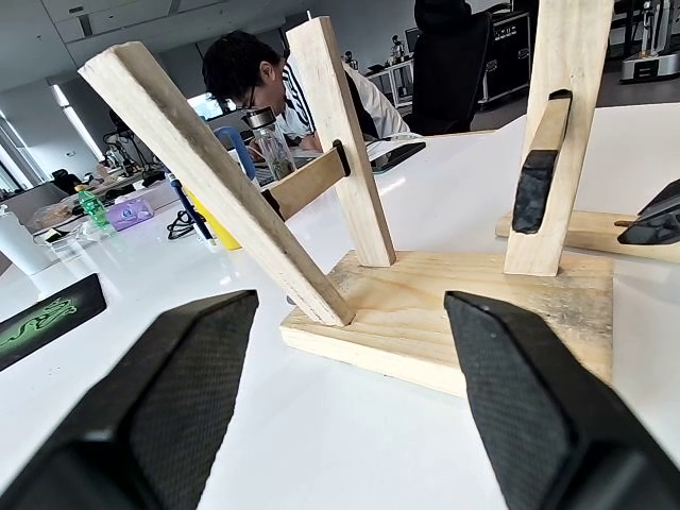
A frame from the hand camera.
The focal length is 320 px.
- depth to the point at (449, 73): 1.173m
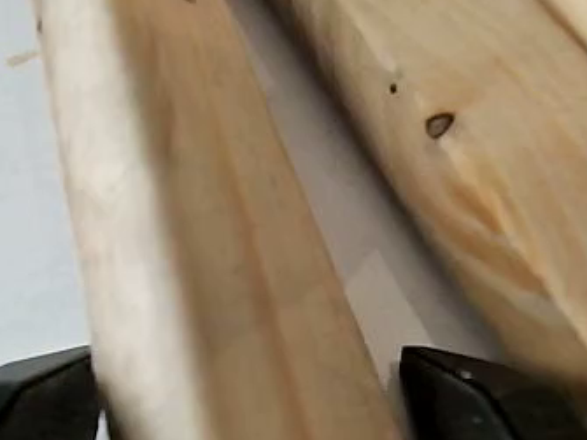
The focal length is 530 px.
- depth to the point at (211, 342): 0.072m
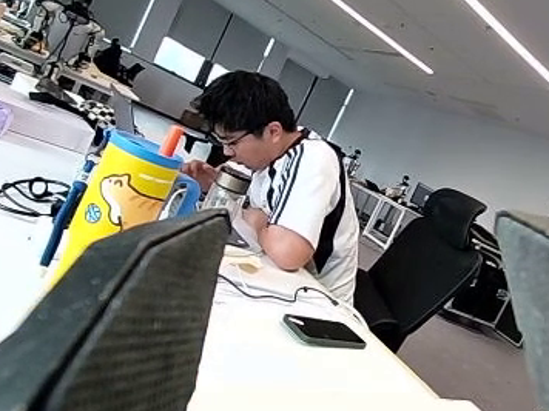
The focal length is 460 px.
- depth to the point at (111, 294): 0.068m
